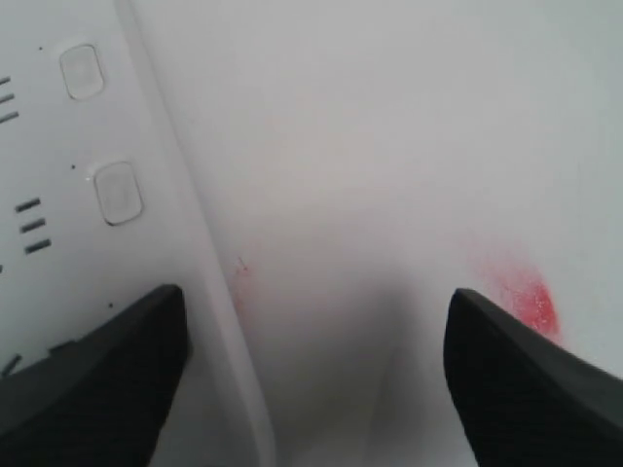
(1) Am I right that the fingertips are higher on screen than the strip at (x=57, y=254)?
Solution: No
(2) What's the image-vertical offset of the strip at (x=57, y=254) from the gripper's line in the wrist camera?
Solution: 0.019 m up
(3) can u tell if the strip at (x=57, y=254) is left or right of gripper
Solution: Left
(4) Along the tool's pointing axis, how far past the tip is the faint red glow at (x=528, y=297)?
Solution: 0.024 m
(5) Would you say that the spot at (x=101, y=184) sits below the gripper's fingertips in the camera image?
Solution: No
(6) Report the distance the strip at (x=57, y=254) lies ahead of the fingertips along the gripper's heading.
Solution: 0.015 m
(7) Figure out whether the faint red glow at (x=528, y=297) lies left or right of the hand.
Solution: Right
